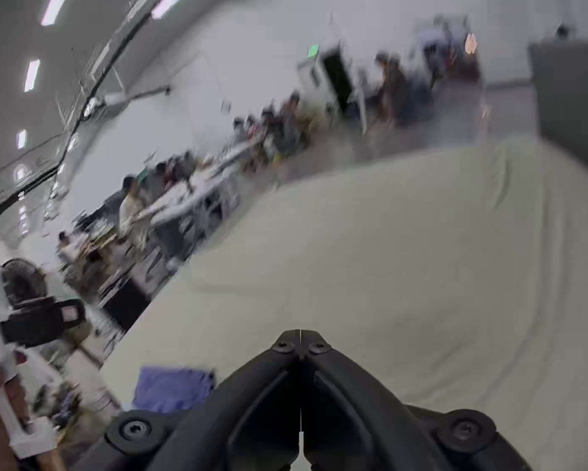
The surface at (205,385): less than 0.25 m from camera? No.
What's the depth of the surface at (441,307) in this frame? 459 mm.
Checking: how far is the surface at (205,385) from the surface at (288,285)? 394 mm.
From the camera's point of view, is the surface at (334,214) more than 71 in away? No.
